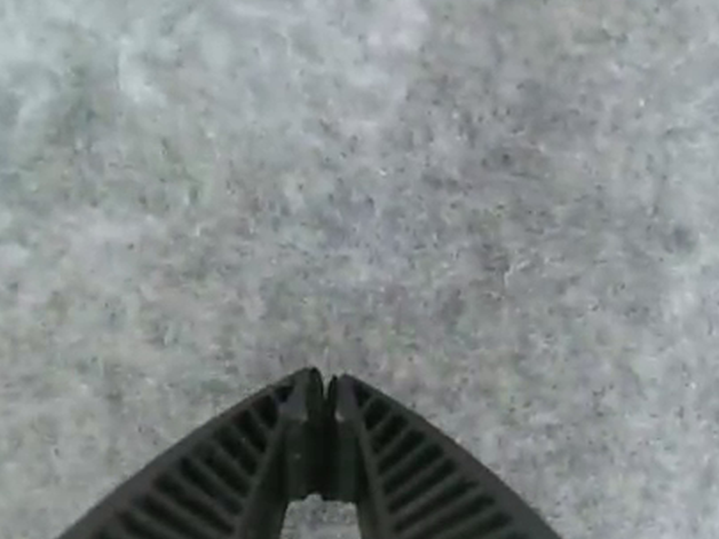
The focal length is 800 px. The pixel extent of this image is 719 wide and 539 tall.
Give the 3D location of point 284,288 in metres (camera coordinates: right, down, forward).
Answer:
(-0.013, 0.003, 0.141)

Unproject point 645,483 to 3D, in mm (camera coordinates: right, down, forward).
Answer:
(53, 40, 151)

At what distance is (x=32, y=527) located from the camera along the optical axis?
5.18 inches

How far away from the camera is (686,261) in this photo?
0.155 metres

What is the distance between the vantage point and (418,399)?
0.144 m

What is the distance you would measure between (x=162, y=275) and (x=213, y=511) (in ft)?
0.169

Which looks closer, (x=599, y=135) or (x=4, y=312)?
(x=4, y=312)

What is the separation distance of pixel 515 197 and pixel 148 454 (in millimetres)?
80

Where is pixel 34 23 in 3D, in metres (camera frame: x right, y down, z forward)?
(-0.055, -0.042, 0.137)

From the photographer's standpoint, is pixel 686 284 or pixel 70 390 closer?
pixel 70 390

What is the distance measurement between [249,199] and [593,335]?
0.068 meters

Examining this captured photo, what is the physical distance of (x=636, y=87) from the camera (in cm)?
15.6

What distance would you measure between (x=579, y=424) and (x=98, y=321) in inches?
3.46

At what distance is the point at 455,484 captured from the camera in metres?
0.102

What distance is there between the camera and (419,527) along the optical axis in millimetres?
96

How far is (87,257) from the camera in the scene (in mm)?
136

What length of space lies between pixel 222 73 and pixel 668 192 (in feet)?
0.285

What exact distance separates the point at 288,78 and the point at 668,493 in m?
0.104

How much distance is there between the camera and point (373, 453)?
0.364ft

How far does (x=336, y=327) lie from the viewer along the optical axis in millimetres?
142
